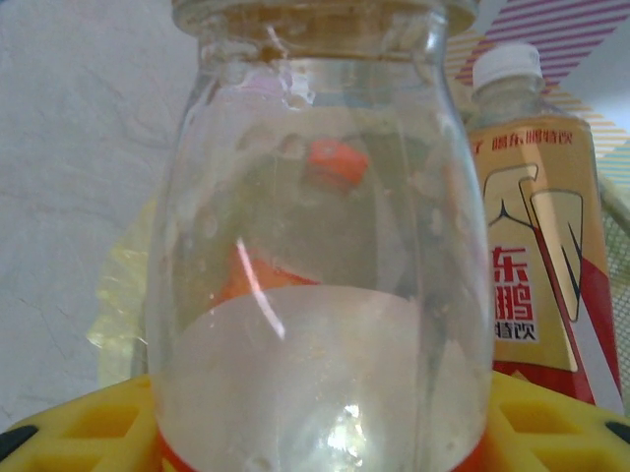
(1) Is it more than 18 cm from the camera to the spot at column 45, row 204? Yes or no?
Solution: Yes.
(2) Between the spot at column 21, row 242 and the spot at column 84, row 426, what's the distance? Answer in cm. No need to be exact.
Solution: About 46 cm.
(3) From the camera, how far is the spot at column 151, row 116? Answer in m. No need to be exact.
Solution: About 0.50 m.
